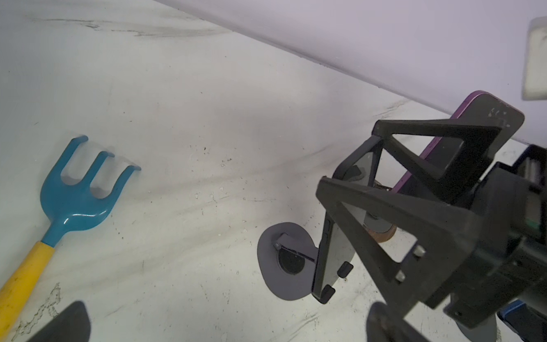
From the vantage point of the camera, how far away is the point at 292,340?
1.026ft

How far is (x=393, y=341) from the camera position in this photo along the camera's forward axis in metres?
0.090

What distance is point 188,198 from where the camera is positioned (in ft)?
1.032

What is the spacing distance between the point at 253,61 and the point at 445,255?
15.09 inches

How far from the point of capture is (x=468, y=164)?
0.752 feet

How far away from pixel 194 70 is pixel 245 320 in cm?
31.0

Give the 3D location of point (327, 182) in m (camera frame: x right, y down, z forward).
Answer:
(0.032, 0.006, 0.183)

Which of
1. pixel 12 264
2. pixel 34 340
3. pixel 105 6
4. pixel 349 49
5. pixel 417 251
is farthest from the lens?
pixel 349 49

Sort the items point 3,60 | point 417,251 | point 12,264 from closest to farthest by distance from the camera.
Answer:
point 417,251
point 12,264
point 3,60

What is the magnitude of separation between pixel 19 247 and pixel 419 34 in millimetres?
627

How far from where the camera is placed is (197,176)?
33.0cm

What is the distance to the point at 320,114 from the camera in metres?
0.468

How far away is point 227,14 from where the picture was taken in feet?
1.515

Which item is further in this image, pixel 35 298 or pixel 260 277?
pixel 260 277

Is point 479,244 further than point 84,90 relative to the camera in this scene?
No

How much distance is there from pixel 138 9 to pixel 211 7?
0.124 metres

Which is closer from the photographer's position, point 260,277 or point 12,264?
point 12,264

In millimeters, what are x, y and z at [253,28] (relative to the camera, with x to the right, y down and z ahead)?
(-39, -240, 488)

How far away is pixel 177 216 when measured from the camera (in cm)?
30.1

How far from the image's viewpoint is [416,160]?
0.248 m

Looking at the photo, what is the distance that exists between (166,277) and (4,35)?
0.330m

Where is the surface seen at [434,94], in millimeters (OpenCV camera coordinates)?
(329, -153, 636)
